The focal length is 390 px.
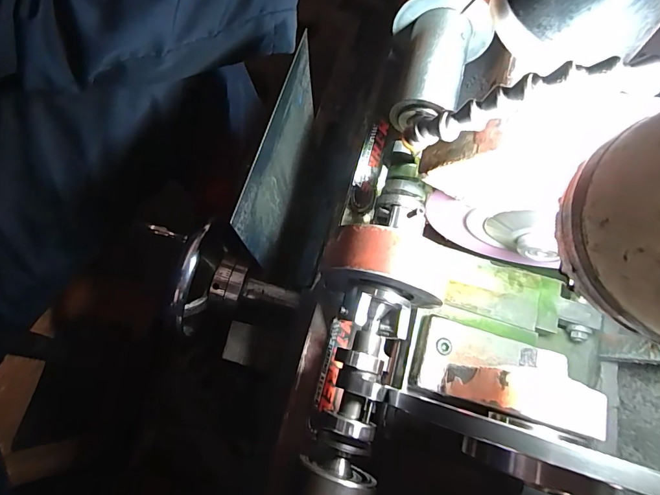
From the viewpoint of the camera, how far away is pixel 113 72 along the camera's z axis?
299mm

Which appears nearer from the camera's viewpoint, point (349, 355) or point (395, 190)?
point (349, 355)

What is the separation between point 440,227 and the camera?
0.331 metres

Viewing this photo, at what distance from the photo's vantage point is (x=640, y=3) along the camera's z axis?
7.44 inches

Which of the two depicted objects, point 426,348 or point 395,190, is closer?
point 395,190

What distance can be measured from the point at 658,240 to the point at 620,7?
0.152 metres

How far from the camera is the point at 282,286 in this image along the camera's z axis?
411 mm

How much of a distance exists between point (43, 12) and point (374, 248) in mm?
269

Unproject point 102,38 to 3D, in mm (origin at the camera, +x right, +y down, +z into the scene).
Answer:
(-160, -147, 261)

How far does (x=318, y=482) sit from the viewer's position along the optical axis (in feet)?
0.711

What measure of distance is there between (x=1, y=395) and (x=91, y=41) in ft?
1.463

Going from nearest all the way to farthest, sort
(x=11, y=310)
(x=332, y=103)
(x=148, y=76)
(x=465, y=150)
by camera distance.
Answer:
(x=465, y=150)
(x=148, y=76)
(x=11, y=310)
(x=332, y=103)

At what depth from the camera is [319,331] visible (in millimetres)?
296

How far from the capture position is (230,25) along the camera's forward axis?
303 millimetres

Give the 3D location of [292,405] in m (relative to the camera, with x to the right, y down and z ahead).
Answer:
(-0.027, 0.110, 0.281)

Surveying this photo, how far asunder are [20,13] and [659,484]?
41.5 cm

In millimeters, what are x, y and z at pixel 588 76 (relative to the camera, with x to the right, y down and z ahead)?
(105, -70, 164)

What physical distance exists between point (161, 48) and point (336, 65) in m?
0.290

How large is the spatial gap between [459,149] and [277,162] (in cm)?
15.7

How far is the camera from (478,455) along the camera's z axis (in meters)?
0.236

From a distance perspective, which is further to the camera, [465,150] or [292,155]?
[292,155]

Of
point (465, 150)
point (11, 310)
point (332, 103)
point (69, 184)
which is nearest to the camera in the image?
point (465, 150)

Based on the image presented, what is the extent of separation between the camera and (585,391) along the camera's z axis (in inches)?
9.43
